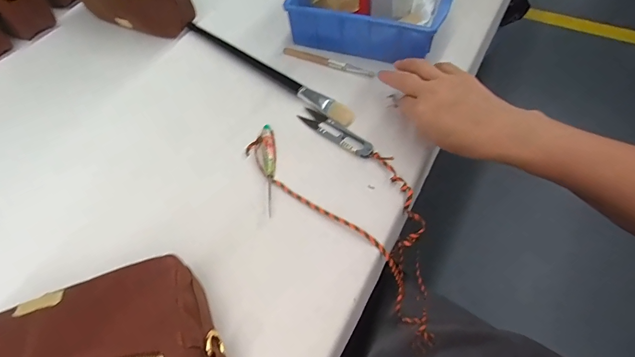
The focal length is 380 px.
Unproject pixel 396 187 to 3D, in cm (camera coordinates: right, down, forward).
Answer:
(8.0, 0.8, 38.1)

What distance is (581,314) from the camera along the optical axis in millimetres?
477

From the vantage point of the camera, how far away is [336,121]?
1.404 ft

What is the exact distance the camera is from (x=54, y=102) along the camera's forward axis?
48.6 centimetres

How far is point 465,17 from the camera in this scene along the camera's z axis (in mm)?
707

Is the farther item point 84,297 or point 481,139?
point 481,139

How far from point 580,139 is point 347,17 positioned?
10.95 inches

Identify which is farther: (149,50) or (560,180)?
(149,50)

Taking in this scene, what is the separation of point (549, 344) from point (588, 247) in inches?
6.16

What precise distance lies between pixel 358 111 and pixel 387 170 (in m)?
0.11

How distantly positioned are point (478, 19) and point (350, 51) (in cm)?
33.0

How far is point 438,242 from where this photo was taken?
56.0 centimetres

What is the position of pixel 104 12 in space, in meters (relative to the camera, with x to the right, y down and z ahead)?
(-0.321, -0.251, 0.553)

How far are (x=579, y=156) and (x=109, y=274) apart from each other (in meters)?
0.40

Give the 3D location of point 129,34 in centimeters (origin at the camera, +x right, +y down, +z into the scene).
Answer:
(-28.5, -21.9, 55.8)

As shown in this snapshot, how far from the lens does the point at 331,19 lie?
0.46 metres

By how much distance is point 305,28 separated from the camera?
1.609ft

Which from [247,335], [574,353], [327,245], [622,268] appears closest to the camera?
[247,335]

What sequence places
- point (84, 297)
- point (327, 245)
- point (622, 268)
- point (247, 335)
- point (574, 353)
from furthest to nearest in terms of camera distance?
point (574, 353) > point (622, 268) > point (327, 245) > point (247, 335) > point (84, 297)

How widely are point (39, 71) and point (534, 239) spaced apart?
0.70 m

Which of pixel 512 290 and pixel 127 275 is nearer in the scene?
pixel 127 275

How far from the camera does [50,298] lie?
0.27 m

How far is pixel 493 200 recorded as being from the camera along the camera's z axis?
485mm
